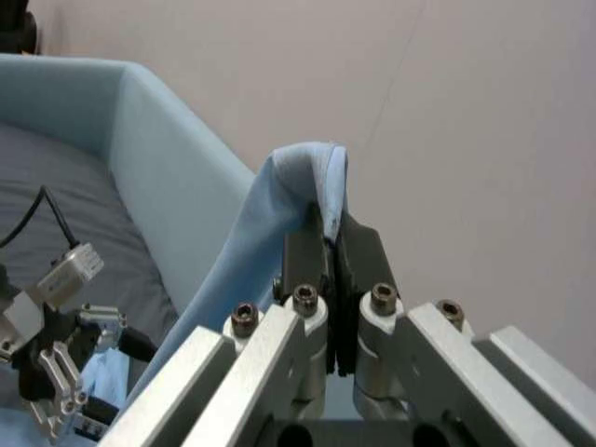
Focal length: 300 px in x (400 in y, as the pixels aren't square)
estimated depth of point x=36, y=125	1249 mm
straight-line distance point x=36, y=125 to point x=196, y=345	1611 mm
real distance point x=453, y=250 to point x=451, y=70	262 mm
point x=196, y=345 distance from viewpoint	76 mm
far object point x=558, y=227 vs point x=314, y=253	Point x=558, y=227
